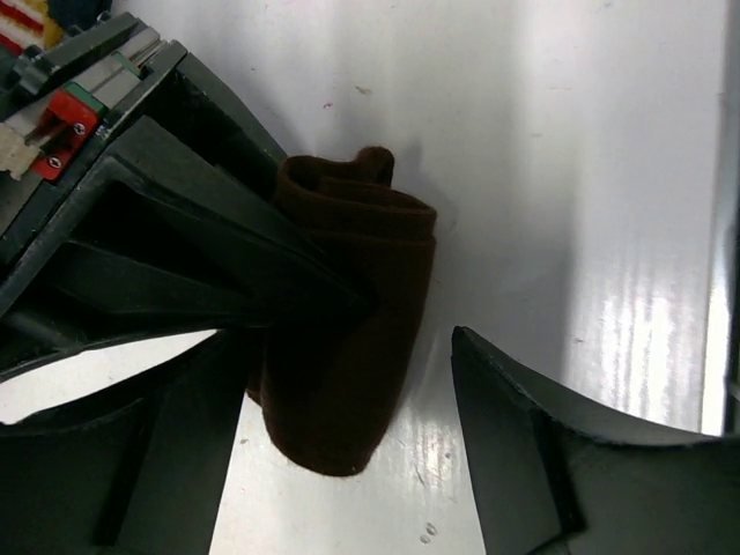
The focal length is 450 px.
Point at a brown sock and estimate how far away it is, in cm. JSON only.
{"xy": [327, 387], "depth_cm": 13.7}
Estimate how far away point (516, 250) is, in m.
0.15
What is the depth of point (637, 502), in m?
0.05
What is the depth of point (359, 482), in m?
0.18
